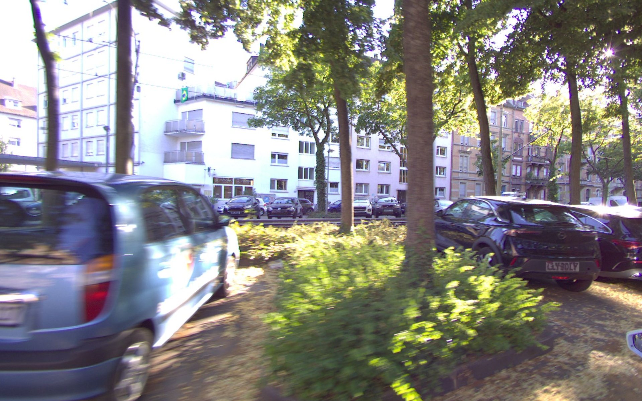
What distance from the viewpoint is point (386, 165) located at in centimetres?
4386

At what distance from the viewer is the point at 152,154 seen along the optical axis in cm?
3160

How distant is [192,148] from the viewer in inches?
1236

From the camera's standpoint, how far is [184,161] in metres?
30.9

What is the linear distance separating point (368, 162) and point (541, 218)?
3574 centimetres

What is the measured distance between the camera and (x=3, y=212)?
86.1 inches

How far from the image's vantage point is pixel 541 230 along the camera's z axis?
5.20m

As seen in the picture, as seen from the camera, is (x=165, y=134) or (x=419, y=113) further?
(x=165, y=134)

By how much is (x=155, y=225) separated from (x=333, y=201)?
29.4 meters

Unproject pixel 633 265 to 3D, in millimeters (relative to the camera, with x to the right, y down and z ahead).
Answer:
(5339, 1043, 5675)

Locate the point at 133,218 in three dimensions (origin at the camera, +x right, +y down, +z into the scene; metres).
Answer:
(-1.40, 0.11, 2.42)

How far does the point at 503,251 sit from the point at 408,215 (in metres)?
2.74

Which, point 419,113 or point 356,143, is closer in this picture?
point 419,113

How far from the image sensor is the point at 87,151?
34918mm

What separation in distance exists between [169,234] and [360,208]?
19716 mm

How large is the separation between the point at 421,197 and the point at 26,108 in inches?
2742

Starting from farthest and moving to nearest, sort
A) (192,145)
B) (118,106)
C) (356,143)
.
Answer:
(356,143) > (192,145) > (118,106)

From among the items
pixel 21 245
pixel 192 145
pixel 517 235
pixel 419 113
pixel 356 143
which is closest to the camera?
pixel 21 245

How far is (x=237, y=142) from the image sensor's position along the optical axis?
3323 cm

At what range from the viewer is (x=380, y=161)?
147ft

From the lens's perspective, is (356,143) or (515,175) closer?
(356,143)

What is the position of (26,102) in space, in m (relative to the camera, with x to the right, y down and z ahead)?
(-47.52, -15.45, 52.69)

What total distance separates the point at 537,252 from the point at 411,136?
133 inches
